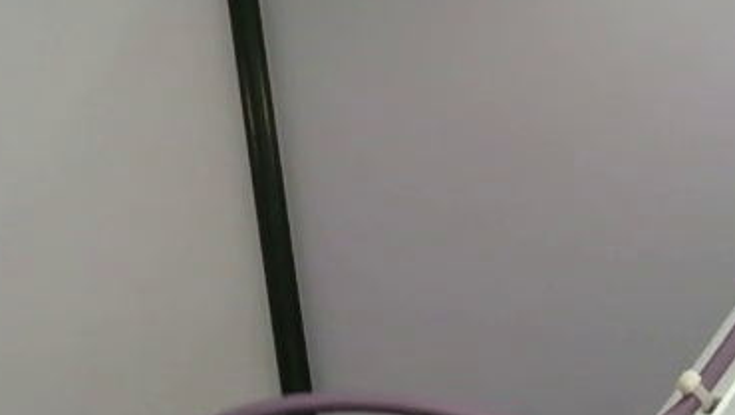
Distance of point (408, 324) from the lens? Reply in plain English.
From where the picture was taken, point (408, 324) is about 102.5 centimetres away.
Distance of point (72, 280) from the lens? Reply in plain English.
From where the picture was taken, point (72, 280) is about 87.2 centimetres away.
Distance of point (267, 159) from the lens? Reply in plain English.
From where the picture was taken, point (267, 159) is about 110.7 centimetres away.
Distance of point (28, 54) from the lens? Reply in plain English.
From where the picture was taken, point (28, 54) is about 86.4 centimetres away.
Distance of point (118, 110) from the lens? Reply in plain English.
From where the picture was taken, point (118, 110) is about 94.6 centimetres away.
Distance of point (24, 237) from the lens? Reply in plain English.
From where the picture was taken, point (24, 237) is about 83.7 centimetres away.
